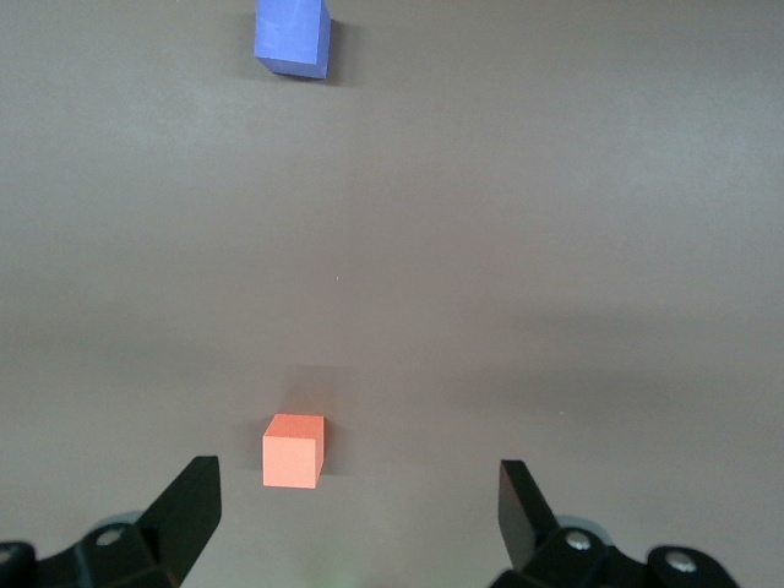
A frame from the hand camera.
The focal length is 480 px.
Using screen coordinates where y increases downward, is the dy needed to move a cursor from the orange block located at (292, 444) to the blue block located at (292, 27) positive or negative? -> negative
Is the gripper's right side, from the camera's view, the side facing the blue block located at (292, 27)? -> no
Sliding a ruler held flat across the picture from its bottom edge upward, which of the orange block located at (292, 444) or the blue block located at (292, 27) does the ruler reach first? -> the orange block
